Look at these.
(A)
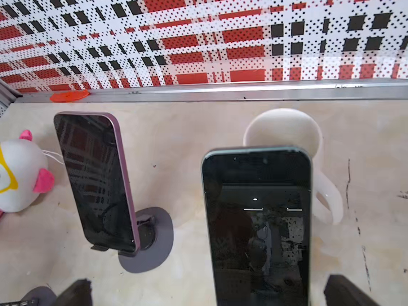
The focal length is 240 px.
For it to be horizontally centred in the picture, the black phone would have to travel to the right.
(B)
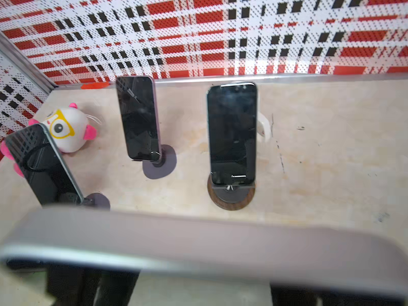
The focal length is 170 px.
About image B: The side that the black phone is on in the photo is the left.
